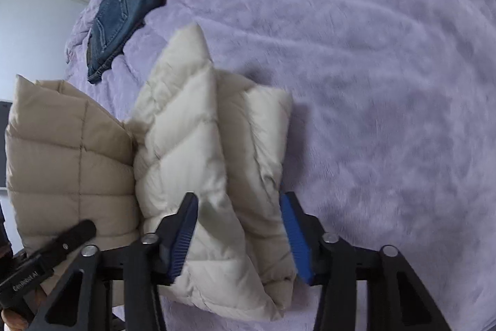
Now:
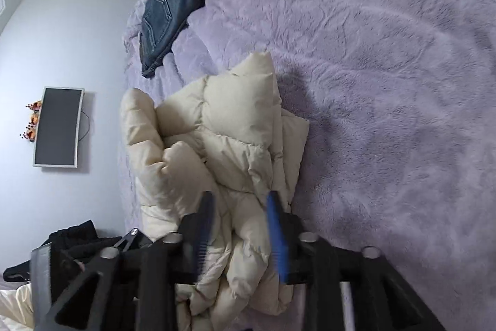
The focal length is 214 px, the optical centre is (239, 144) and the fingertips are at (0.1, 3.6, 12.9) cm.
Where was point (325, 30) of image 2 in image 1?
[312, 18]
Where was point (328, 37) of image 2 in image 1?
[316, 23]
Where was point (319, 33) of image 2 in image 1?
[306, 20]
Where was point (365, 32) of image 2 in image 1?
[352, 20]
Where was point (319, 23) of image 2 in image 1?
[306, 12]
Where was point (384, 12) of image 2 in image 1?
[367, 5]
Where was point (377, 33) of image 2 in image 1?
[362, 21]
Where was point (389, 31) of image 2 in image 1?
[373, 19]
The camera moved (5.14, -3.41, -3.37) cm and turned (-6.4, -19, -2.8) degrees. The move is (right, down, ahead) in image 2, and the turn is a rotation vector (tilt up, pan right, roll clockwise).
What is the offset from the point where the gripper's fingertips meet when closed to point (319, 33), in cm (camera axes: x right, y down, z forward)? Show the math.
Same point in image 1: (306, 20)
Lens distortion: significant, but it mostly cancels in the depth
With the camera's turn undone = (306, 20) rotated by (6.4, 19, 2.8) degrees = (417, -38)
Shift in x = 417 - 319 = 98 px
Pixels from centre = 417 - 239 = 178 px
Depth = (focal length · move right - pixels from centre · move ahead) / shift = (214 · 5.14 - 178 · (-3.37)) / 98 = (1099.96 - (-599.86)) / 98 = 1699.82 / 98 = 17.3 cm
Right of the camera ≈ 7.6 cm
Down from the camera ≈ -10.5 cm
Offset = (right, down, depth) - fingertips = (7.6, -10.5, 17.3) - (0.1, 3.6, 12.9) = (7.5, -14.1, 4.4) cm
Would the fingertips close on that exact spot? no
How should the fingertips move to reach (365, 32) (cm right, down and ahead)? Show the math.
Same point in image 1: (352, 20)
Lens distortion: too large to triangulate
Estimated depth ≈ 12.9 cm
Right of the camera ≈ 9.9 cm
Down from the camera ≈ -8.8 cm
Offset = (right, down, depth) - fingertips = (9.9, -8.8, 12.9) - (0.1, 3.6, 12.9) = (9.8, -12.4, 0.0) cm
Would the fingertips close on that exact spot? no
